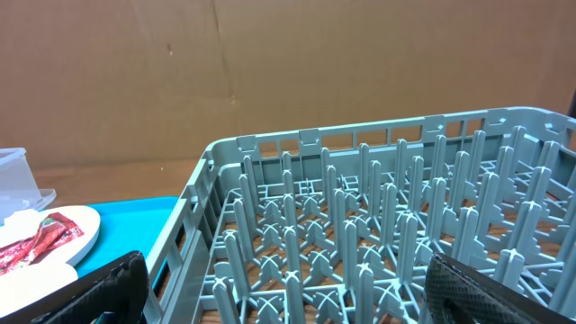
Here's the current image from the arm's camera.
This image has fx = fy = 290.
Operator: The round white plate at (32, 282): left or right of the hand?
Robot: Easy: left.
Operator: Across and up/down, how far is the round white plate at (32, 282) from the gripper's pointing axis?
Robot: Shift 26.7 centimeters to the left and 17.2 centimeters down.
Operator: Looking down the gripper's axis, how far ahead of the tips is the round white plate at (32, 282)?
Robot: Approx. 15.0 centimeters.
